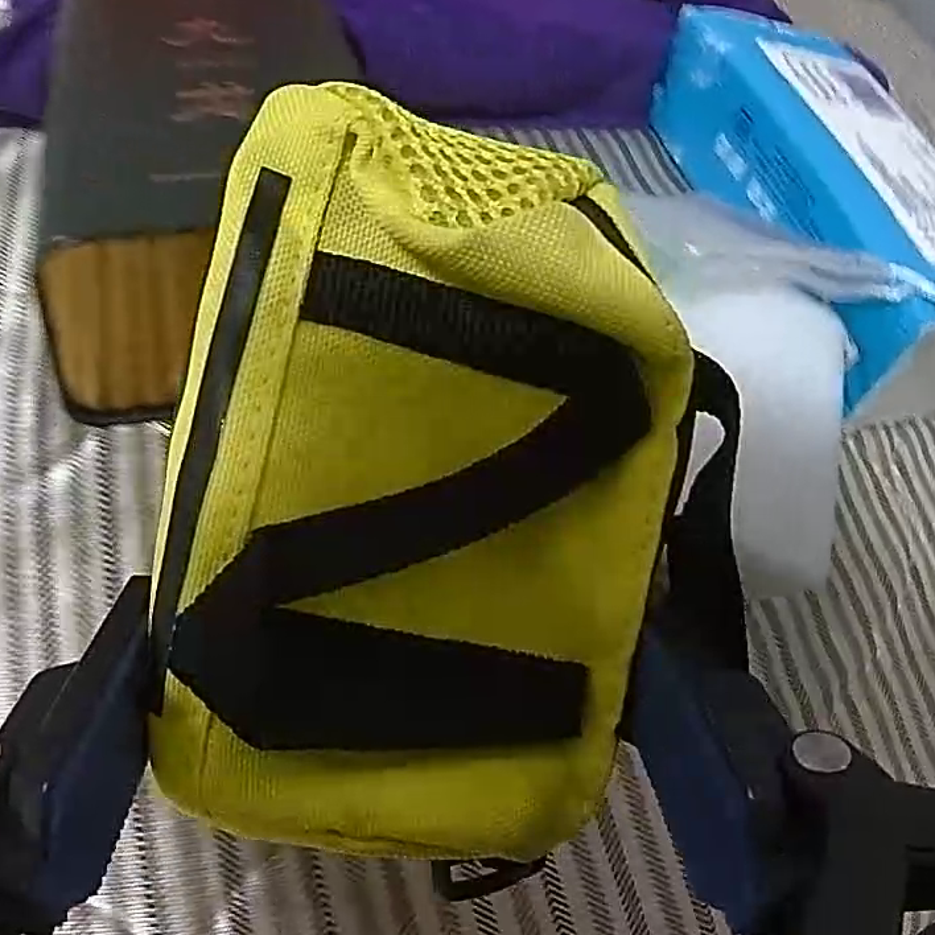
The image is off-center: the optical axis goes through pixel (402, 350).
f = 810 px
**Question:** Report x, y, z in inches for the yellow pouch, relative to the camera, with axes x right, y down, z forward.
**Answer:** (0.2, 0.1, 3.6)

